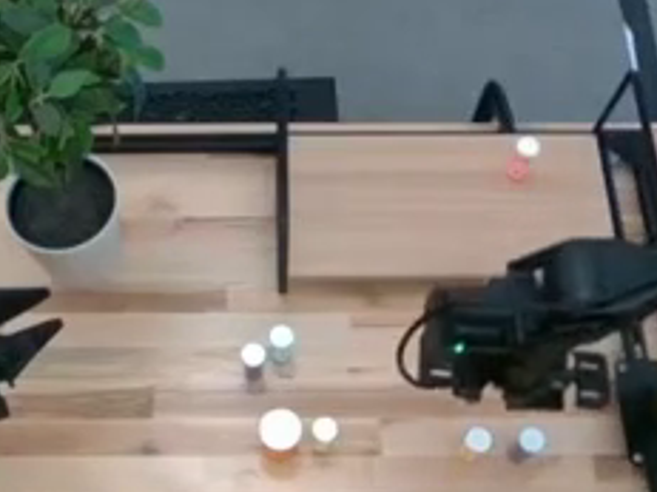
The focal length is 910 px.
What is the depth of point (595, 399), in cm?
85.3
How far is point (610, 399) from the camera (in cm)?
85.2
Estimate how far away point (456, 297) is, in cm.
75.0
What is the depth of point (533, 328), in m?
0.74
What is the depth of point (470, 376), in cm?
86.5
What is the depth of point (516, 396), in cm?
93.1
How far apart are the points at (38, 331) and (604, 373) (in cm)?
54.7
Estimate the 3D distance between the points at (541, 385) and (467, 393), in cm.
7.0
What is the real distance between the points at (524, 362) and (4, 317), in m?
0.52
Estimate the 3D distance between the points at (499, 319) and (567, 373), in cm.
15.5
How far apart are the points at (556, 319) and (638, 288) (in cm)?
6.6
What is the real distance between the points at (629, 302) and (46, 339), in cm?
53.7
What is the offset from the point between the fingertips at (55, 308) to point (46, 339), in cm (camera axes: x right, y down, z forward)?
-0.4, 3.0, -2.0
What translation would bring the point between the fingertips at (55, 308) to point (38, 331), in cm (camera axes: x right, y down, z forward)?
-1.0, 2.1, -3.2
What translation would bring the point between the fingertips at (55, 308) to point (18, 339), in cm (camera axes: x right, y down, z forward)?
-2.6, 2.9, -4.2
